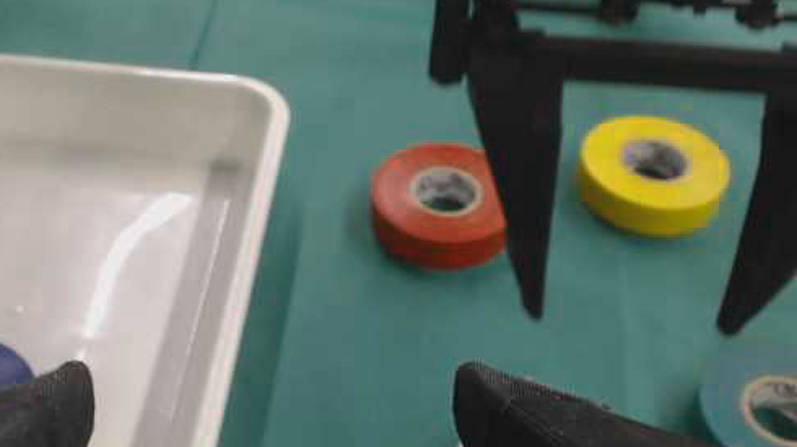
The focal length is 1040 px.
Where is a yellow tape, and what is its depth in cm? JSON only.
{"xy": [654, 174], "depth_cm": 54.1}
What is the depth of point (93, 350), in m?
0.476
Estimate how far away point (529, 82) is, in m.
0.286
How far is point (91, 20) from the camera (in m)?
0.648
